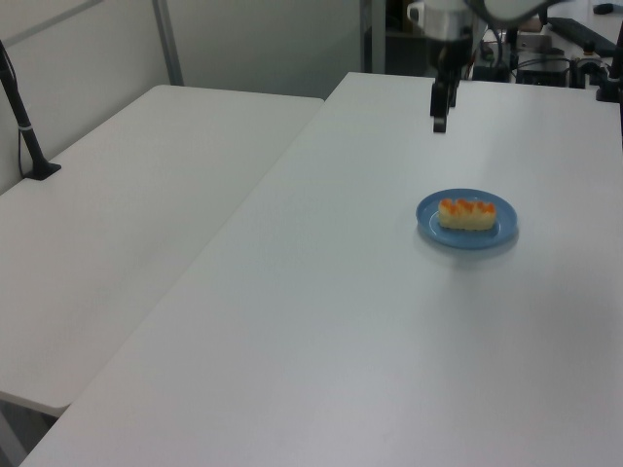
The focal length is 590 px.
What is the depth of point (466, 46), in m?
0.966
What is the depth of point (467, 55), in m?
0.981
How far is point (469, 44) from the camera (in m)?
0.971
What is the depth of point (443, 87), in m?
0.977
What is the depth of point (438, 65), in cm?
98.6
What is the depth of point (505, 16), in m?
0.811
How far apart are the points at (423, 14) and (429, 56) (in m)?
0.071
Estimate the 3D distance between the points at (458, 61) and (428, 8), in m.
0.101
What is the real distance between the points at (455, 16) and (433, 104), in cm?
14.5
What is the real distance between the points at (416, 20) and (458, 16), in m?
0.097
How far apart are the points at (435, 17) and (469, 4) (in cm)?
5.3
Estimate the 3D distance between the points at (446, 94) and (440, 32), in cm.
9.9
